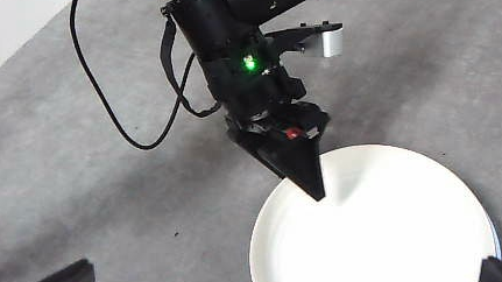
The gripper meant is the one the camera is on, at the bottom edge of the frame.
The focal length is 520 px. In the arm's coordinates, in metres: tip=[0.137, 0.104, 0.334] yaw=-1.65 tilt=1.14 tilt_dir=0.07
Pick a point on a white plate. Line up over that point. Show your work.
White plate: at (366, 272)
Spot straight below the gripper: below the picture
Gap right in the picture ≈ -0.025 m
Gap up in the picture ≈ 0.168 m
Picture right, in the arm's axes = (cos(yaw), sin(yaw)) = (cos(-1.65), sin(-1.65)) = (-0.079, -0.997)
Picture up, in the arm's axes = (-sin(yaw), cos(yaw)) = (0.997, -0.079)
Move = gap right * picture right + gap up * picture up = -0.025 * (-0.079, -0.997) + 0.168 * (0.997, -0.079) = (0.169, 0.012) m
New position = tip + move = (0.137, 0.104) + (0.169, 0.012) = (0.306, 0.116) m
Distance to move = sqrt(0.169^2 + 0.012^2) = 0.169 m
Lined up before the move (within 0.02 m)? 0.169 >= 0.02, so no
